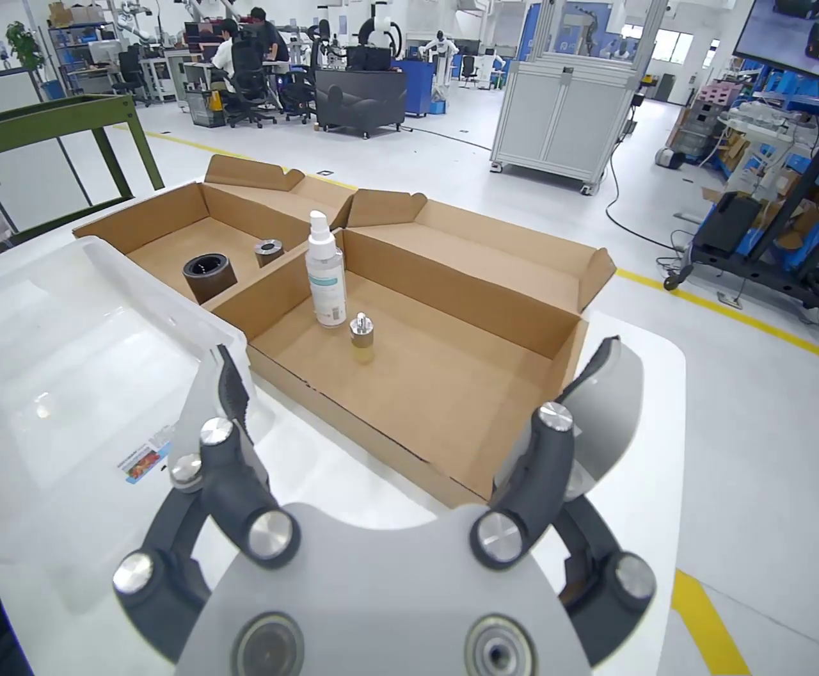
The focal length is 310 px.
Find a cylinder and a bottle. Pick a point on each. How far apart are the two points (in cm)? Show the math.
Cylinder: at (208, 273), depth ≈ 34.2 cm
Bottle: at (325, 259), depth ≈ 31.4 cm
Offset in the image plane ≈ 13.6 cm
Depth offset = 34.2 - 31.4 = 2.8 cm
Distance = sqrt(offset in the image plane^2 + depth offset^2) = sqrt(13.6^2 + 2.8^2) = 13.9 cm
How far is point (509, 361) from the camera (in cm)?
34.9
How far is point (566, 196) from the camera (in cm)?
243.5
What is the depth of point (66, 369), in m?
0.333
